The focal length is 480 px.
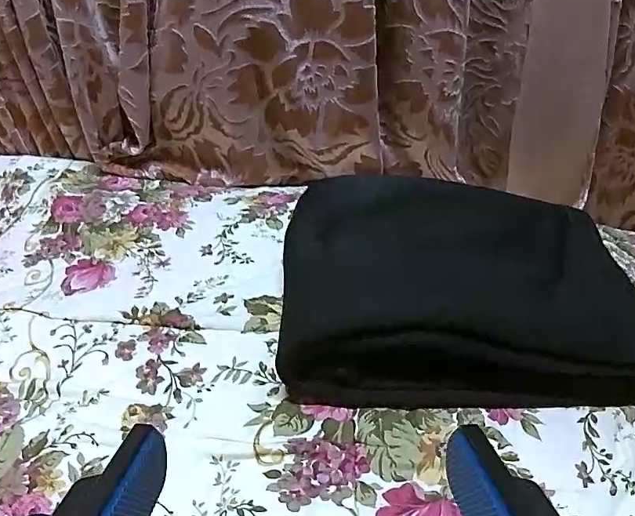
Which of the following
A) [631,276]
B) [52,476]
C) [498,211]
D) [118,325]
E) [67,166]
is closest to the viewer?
[52,476]

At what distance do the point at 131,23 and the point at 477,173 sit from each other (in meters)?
0.48

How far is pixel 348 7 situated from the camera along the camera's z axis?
46.2 centimetres

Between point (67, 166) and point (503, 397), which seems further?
point (67, 166)

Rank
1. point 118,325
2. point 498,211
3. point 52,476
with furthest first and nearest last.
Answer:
point 498,211 → point 118,325 → point 52,476

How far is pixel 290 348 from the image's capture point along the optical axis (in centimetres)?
28.2

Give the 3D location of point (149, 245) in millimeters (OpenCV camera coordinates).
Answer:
(-169, -15, 464)

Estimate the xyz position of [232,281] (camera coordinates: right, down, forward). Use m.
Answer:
(-0.073, 0.020, 0.412)

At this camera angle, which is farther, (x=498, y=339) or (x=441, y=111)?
(x=441, y=111)

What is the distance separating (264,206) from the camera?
53.2cm

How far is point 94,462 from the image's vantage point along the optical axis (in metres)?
0.25

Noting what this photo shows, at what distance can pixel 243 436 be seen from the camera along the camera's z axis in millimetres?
276

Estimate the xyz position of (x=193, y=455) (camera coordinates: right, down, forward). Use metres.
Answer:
(-0.073, 0.116, 0.261)

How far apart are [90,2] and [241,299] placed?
40.1 cm

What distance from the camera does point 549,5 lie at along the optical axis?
42.3cm

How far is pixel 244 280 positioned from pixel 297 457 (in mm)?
186

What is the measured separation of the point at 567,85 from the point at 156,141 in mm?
514

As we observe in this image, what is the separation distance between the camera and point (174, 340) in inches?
13.62

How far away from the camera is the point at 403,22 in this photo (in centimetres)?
48.1

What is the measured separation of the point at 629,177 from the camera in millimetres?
564

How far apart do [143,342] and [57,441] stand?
0.345 ft

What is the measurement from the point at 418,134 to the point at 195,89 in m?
0.27
